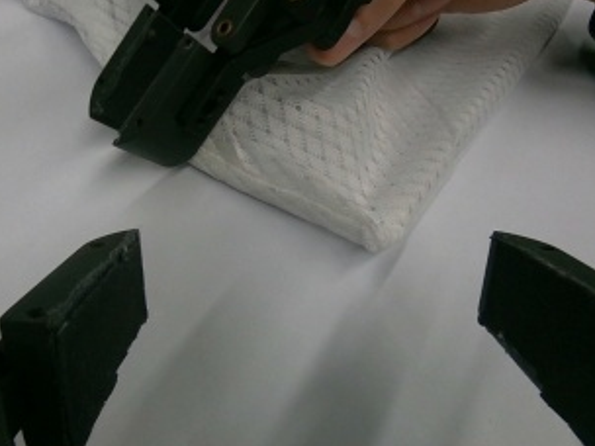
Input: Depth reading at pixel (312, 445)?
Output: 11.4 cm
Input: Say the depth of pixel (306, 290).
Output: 13.7 cm
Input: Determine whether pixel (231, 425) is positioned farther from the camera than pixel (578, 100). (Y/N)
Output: N
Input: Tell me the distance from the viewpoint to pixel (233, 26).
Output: 12.5 cm
